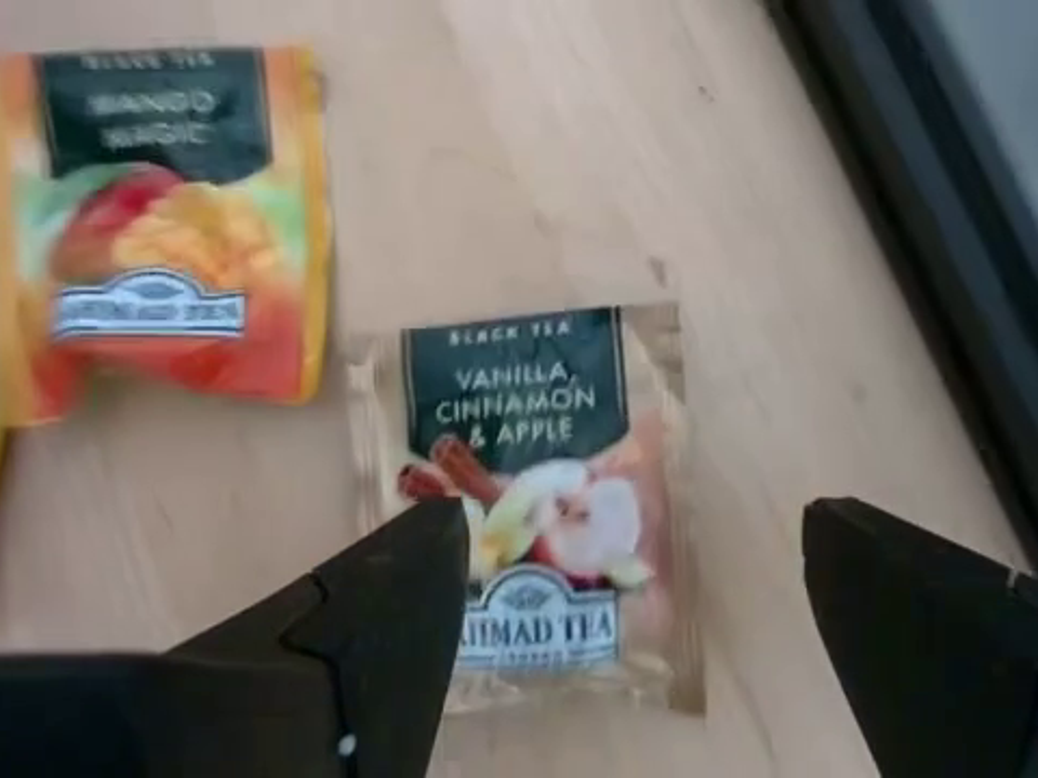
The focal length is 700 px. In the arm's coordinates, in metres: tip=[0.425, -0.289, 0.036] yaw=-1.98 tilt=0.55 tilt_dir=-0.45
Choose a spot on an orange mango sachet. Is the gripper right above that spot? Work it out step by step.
Orange mango sachet: at (148, 227)
Spot straight below the gripper: (618, 515)
Error right in the image: about -0.095 m
Error up in the image: about 0.057 m
Image right, in the arm's axes = (cos(yaw), sin(yaw)) = (cos(-1.98), sin(-1.98)) = (-0.398, -0.917)
Image up, in the arm's axes = (-sin(yaw), cos(yaw)) = (0.917, -0.398)
Move = error right * image right + error up * image up = -0.095 * (-0.398, -0.917) + 0.057 * (0.917, -0.398) = (0.090, 0.064) m
Goal = tip + move = (0.425, -0.289) + (0.090, 0.064) = (0.515, -0.225) m
Distance to move = sqrt(0.090^2 + 0.064^2) = 0.110 m
Lined up (within 0.02 m)? 0.110 >= 0.02, so no
